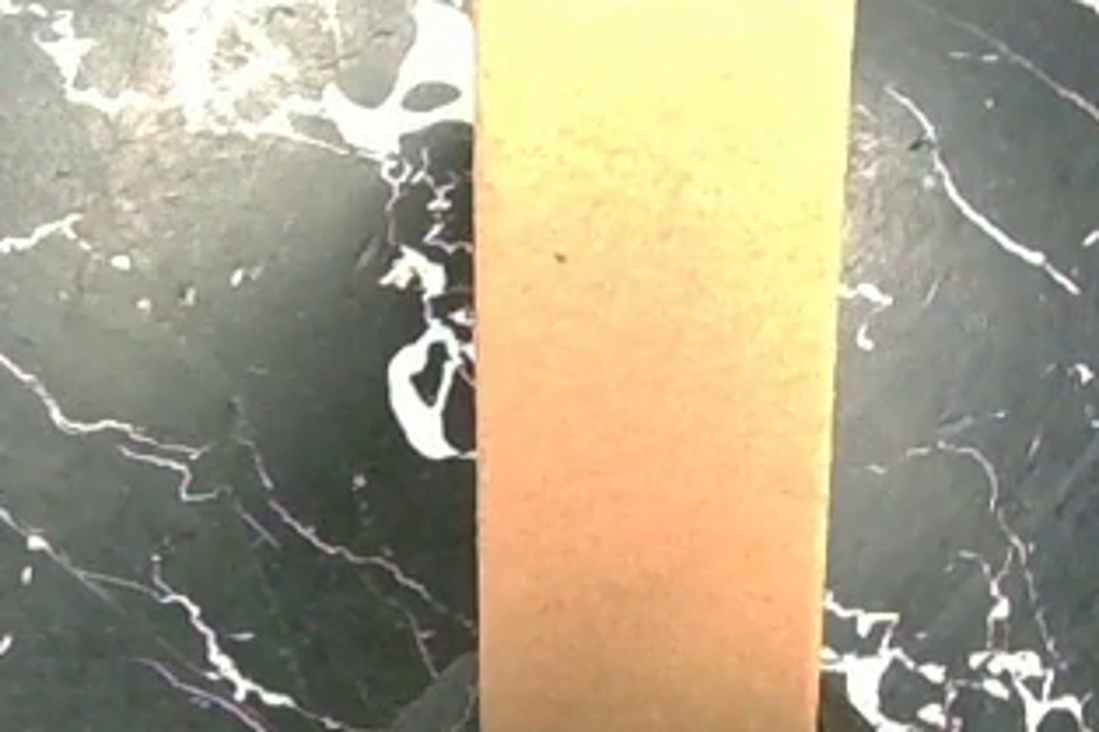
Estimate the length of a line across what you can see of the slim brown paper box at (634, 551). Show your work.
True span ≈ 2.8 cm
Edges: (481, 551), (820, 551)
Apparent span = 820 − 481 = 339 px
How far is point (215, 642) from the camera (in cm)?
23.3
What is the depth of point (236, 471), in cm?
22.8
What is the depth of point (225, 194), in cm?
21.9
